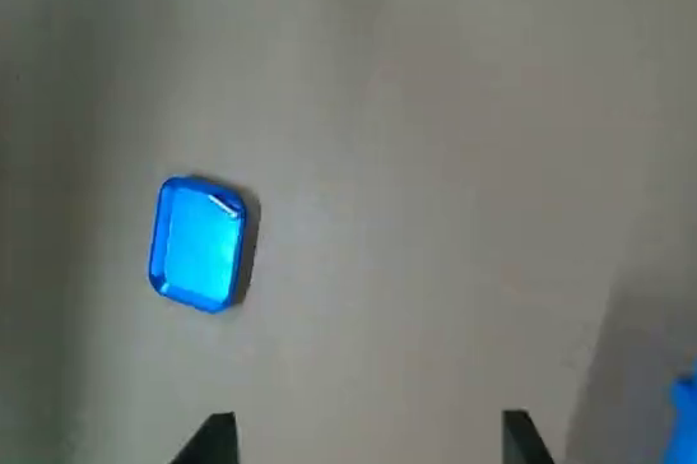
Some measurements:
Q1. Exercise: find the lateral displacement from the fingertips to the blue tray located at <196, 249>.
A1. Left by 0.174 m.

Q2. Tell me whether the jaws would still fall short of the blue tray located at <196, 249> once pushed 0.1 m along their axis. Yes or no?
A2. Yes.

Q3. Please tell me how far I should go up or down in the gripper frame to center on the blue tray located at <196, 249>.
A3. Up by 0.018 m.

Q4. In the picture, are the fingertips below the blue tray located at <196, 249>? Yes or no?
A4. Yes.

